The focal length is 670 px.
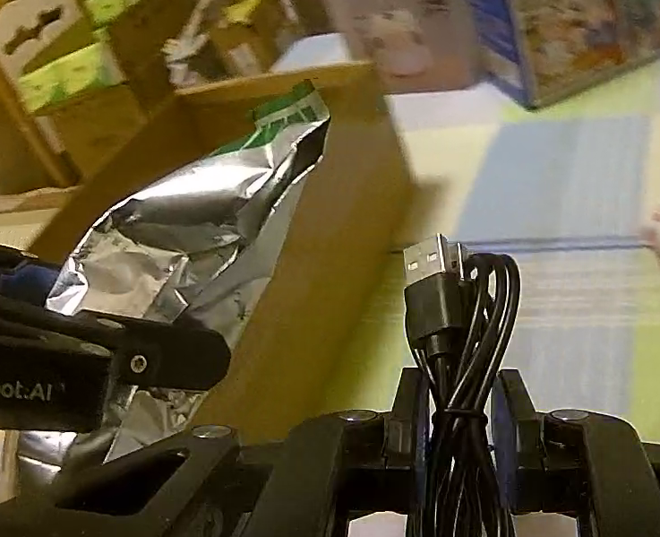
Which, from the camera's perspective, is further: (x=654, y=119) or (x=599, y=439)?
(x=654, y=119)

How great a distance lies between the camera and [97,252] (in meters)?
0.203

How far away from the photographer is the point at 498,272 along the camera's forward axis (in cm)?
14.6

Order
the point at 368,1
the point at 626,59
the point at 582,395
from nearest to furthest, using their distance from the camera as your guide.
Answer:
the point at 582,395, the point at 626,59, the point at 368,1

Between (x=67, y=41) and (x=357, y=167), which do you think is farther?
(x=67, y=41)

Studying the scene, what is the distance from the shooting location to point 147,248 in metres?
0.205

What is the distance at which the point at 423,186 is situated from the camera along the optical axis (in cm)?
58.2

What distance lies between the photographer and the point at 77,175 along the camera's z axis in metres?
1.593

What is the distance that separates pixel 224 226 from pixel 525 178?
15.47 inches

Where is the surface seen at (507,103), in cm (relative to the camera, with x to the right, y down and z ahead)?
(17.4, -16.4, 63.3)

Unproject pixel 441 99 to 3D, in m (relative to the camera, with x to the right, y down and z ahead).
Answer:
(0.116, -0.180, 0.687)

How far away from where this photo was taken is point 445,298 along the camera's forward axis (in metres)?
0.143

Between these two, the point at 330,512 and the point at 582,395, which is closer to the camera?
the point at 330,512

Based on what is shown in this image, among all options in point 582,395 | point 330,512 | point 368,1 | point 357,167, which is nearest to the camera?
point 330,512

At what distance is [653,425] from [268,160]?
264mm

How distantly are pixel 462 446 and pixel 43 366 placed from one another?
0.290 ft

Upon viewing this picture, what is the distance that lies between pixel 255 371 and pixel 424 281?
23.6cm

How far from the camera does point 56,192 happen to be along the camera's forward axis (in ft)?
5.176

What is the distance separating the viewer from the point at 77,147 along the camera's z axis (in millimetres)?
1459

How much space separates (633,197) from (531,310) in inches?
5.25

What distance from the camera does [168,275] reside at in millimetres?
203

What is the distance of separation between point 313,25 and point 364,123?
1560mm

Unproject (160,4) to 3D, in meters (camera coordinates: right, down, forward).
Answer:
(-0.410, -0.589, 1.425)
